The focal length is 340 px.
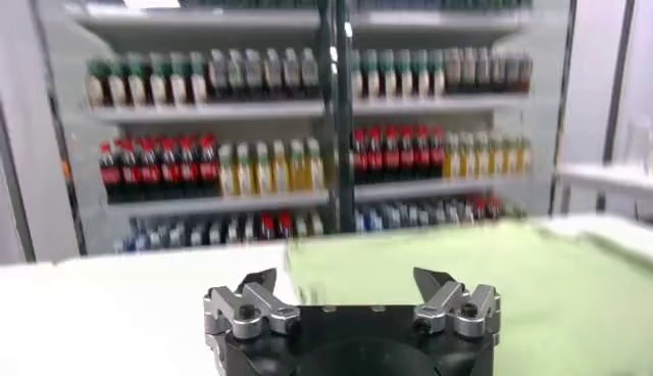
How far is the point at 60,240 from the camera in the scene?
1.851m

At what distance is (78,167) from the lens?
1.246 meters

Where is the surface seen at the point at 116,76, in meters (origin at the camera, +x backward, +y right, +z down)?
(-1.009, -0.635, -0.354)

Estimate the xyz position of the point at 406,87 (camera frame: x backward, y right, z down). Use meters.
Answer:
(-1.134, 0.270, -0.357)

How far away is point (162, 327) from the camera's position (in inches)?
14.08

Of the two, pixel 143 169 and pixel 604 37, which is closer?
pixel 143 169

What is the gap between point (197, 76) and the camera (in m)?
1.070

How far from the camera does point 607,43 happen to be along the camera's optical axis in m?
2.234

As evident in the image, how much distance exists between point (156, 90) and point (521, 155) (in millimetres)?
1282

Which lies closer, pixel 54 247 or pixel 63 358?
pixel 63 358

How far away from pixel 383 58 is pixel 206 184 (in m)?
0.713

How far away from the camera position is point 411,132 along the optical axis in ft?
3.798

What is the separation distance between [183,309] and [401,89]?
1.009 m

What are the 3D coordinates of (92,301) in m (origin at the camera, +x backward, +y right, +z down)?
(-0.411, -0.289, 0.133)

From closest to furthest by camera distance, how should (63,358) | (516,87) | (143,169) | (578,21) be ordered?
(63,358), (143,169), (516,87), (578,21)

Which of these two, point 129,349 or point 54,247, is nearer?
point 129,349

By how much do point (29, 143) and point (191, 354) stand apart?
6.533 ft

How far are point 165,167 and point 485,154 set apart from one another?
42.02 inches

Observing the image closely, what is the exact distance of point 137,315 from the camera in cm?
38.0

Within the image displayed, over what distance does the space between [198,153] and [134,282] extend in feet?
2.155

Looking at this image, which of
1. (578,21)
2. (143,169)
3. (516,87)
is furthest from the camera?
(578,21)

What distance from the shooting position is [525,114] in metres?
1.535

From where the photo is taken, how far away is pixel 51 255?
1.869 m
